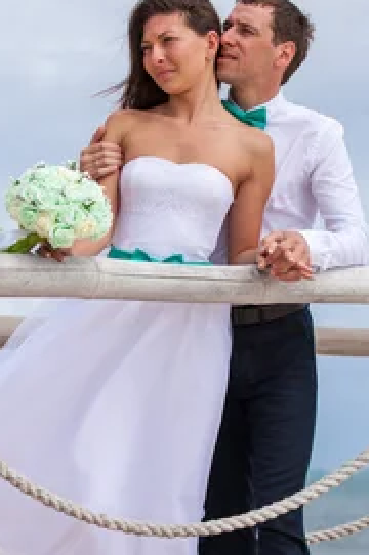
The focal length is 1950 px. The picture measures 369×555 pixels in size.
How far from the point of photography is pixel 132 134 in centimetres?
481

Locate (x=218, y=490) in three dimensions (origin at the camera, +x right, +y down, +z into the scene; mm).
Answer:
(88, 550, 5018)

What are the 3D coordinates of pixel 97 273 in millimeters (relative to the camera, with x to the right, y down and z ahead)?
(-194, -9, 4360)

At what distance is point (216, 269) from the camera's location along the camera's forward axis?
4549 millimetres

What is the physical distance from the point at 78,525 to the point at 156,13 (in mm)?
1252

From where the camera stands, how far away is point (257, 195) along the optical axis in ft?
15.7

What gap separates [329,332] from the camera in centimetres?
650

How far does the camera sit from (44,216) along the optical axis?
166 inches

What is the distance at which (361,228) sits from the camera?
483 centimetres

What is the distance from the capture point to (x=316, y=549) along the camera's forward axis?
35.4 m

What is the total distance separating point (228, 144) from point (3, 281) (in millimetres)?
786

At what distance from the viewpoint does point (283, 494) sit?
479cm

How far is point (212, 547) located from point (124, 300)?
2.60ft

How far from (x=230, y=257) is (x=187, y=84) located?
43cm

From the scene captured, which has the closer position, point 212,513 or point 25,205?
point 25,205

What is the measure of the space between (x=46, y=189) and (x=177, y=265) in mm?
427

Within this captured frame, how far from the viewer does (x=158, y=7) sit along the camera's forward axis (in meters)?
4.77

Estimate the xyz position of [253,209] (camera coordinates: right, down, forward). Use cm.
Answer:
(17, -16, 478)

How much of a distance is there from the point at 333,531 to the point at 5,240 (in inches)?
71.8
